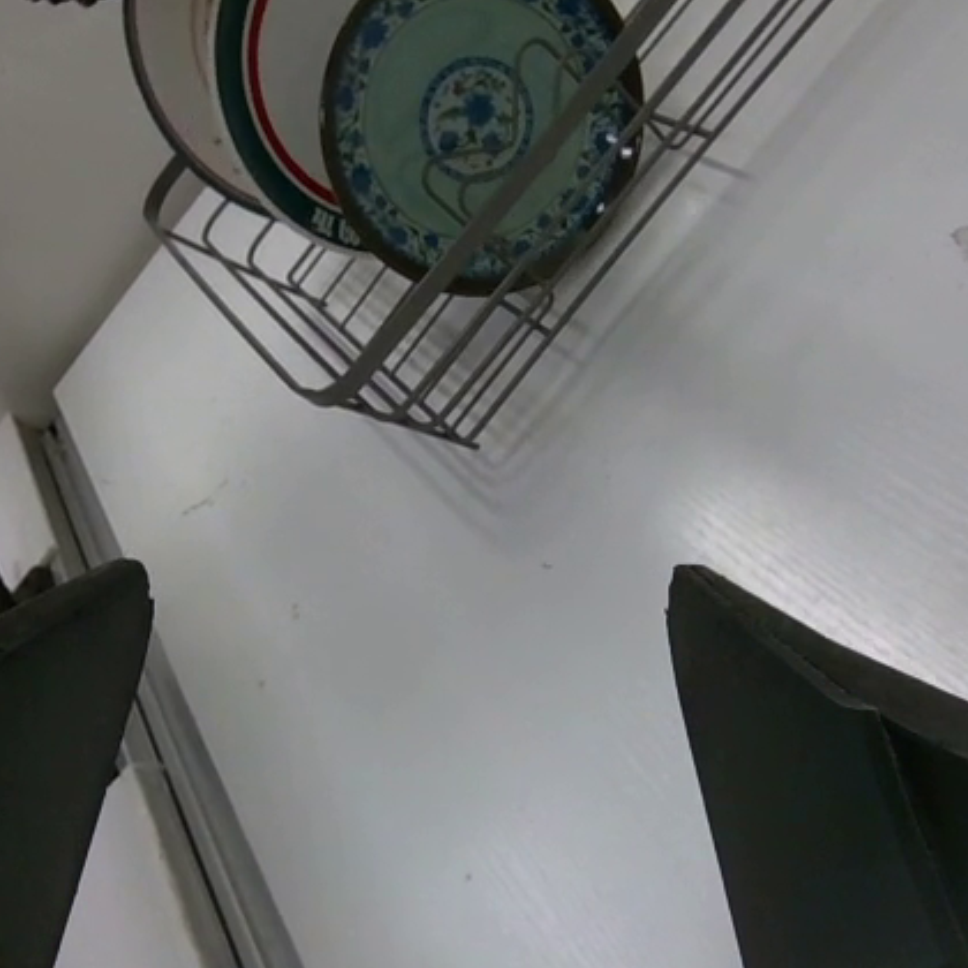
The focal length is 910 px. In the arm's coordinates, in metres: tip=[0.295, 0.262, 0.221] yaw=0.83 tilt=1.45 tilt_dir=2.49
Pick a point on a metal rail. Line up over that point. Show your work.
Metal rail: at (178, 773)
Spot straight below the gripper: (794, 793)
Gap right in the picture: about -0.307 m
Gap up in the picture: about 0.044 m
Picture right, in the arm's axes = (cos(yaw), sin(yaw)) = (cos(0.83), sin(0.83)) = (0.675, 0.738)
Picture up, in the arm's axes = (-sin(yaw), cos(yaw)) = (-0.738, 0.675)
Move = gap right * picture right + gap up * picture up = -0.307 * (0.675, 0.738) + 0.044 * (-0.738, 0.675) = (-0.240, -0.197) m
Goal = tip + move = (0.295, 0.262) + (-0.240, -0.197) = (0.055, 0.065) m
Distance to move = sqrt((-0.240)^2 + (-0.197)^2) = 0.310 m
Lined up to begin with (within 0.02 m)? 0.310 >= 0.02, so no
